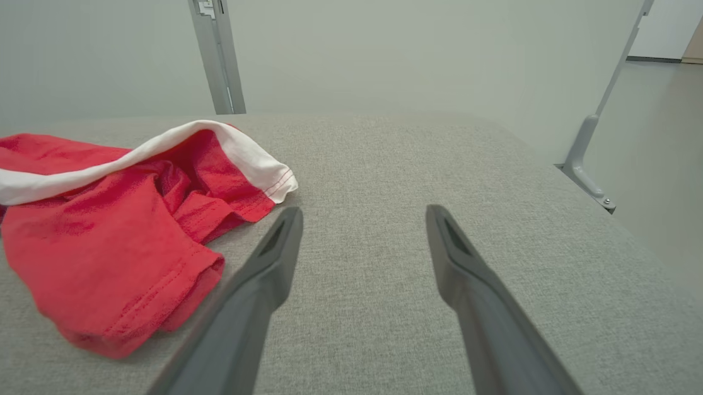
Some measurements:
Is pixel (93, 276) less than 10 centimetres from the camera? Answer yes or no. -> No
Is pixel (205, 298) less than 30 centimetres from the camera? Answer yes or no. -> Yes
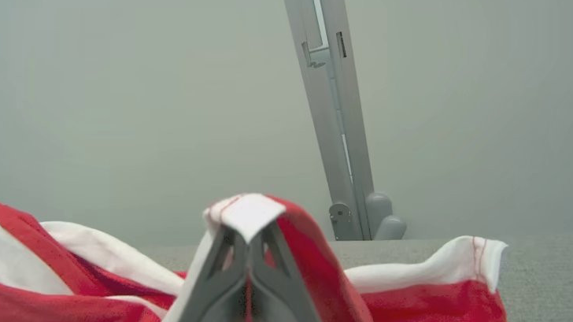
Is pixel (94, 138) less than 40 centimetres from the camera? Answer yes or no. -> No
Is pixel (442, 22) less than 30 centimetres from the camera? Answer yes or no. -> No
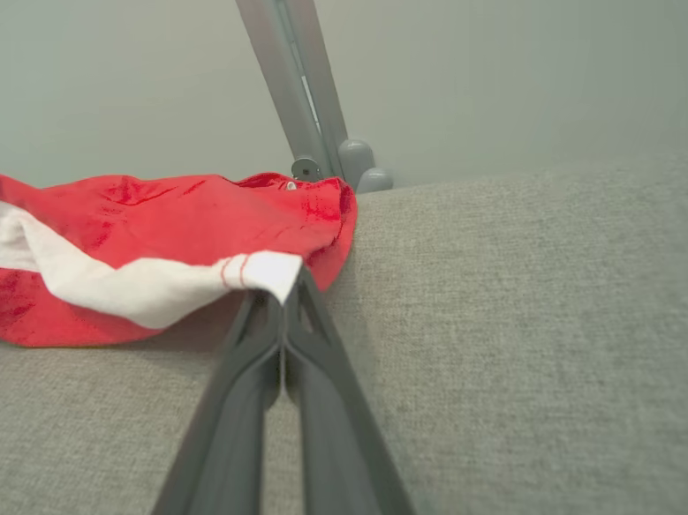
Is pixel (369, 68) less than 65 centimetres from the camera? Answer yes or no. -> Yes
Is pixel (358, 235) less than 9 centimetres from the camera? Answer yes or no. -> No
